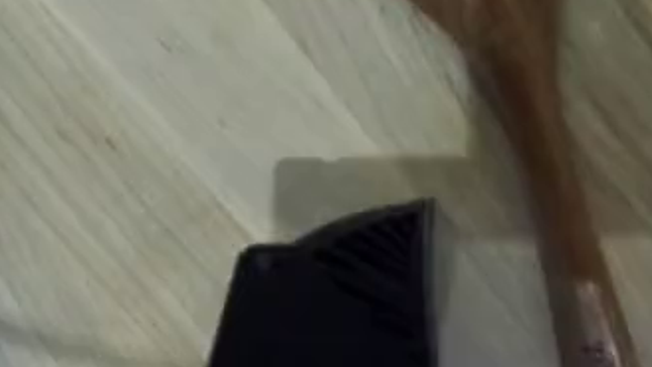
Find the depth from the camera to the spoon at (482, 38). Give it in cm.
18.1 centimetres.
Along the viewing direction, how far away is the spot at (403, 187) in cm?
20.4 centimetres.
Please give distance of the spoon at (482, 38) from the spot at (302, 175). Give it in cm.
6.3 centimetres.
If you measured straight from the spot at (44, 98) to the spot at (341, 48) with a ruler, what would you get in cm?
8.1 centimetres.
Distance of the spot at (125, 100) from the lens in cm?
20.3 centimetres.
